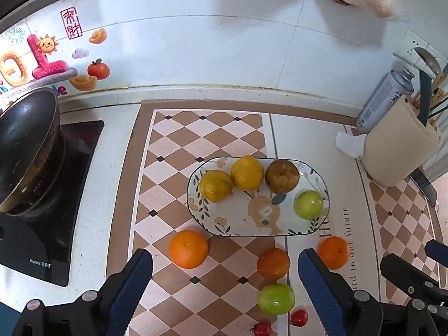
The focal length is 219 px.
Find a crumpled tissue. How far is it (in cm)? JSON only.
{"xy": [349, 143], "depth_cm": 49.3}
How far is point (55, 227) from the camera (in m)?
0.35
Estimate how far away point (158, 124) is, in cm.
48.3
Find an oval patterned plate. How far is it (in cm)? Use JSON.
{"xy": [243, 229], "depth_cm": 38.1}
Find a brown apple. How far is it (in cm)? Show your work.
Pixel: (282, 176)
Edges: (273, 161), (290, 191)
Size in the image = √((290 - 273)² + (191 - 161)²) = 34 px
True size ≈ 6.3 cm
Depth = focal length × true size / size in the image = 219 × 6.3 / 34 = 40.6 cm
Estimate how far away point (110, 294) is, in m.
0.07
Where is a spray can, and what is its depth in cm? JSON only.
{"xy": [384, 99], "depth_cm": 40.2}
